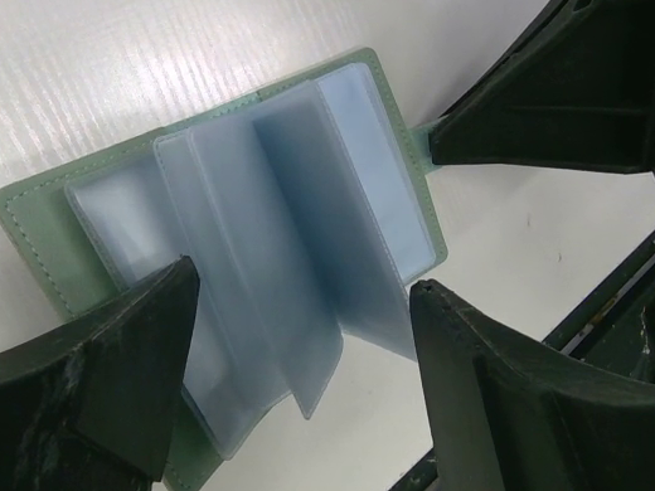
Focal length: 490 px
Query: Is it point (47, 384) or point (164, 74) that's closer to the camera?
1. point (47, 384) 2. point (164, 74)
Result: 1.
Query: For this image, determine the depth of point (617, 266).
1. 59.3 centimeters 2. 32.4 centimeters 3. 17.6 centimeters
Result: 2.
Query: Which of the two, point (126, 345) or point (234, 417), is further from the camera?
1. point (234, 417) 2. point (126, 345)
Result: 1.
Query: Guess how far point (110, 282) is from the lens.
1. 10.9 centimeters 2. 15.8 centimeters 3. 23.0 centimeters 4. 7.5 centimeters
Result: 2.
Query: Find the distance between point (446, 188) and the camera.
1. 49.8 centimeters 2. 24.3 centimeters
Result: 2.
